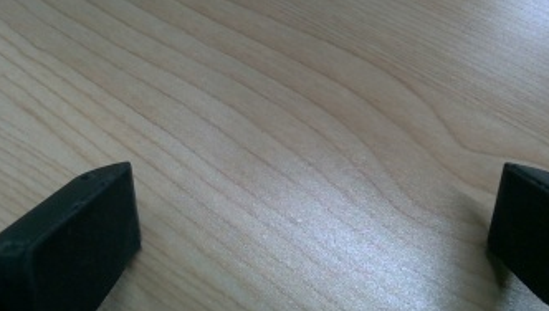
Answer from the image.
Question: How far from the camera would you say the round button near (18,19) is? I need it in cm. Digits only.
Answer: not in frame

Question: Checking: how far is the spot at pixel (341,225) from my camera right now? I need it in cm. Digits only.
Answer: 10.1

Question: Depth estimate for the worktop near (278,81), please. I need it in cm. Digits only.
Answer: 12.2

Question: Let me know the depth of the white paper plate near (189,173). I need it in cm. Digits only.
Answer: can't see any white paper plate

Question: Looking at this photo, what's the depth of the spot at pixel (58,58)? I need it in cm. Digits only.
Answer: 12.7

